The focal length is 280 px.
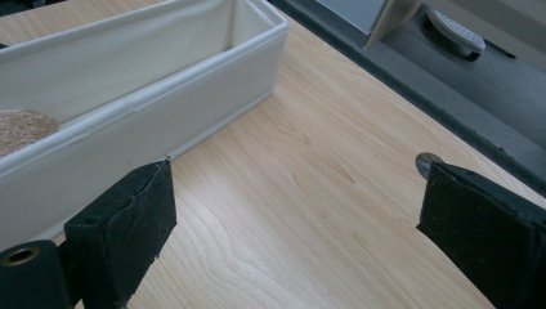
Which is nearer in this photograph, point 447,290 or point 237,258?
point 237,258

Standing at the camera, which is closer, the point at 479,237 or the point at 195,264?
the point at 479,237

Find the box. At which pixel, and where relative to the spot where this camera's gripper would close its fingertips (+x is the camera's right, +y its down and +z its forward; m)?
(161, 97), offset (-0.101, -0.054, 0.119)

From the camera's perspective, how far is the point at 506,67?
174.2 cm

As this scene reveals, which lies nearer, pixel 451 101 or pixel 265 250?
pixel 265 250

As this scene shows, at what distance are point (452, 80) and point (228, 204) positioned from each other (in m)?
1.720

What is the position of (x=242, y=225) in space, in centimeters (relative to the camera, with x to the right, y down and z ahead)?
(-3.0, 7.3, 28.3)

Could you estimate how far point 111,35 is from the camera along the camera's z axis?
0.894 ft

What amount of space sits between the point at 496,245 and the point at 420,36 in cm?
205.5

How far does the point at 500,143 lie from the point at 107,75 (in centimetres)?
167.2

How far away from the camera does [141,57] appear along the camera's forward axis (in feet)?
1.027

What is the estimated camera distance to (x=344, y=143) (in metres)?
0.364

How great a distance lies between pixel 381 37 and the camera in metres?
1.663

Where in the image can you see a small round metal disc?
(425,161)

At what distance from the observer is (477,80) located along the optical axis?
5.270 ft

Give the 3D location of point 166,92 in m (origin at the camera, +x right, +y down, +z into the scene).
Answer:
(-0.088, -0.052, 0.233)

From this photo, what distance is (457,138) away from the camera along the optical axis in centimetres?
41.0

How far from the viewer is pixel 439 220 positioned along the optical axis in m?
0.084

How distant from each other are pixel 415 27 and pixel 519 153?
0.981m
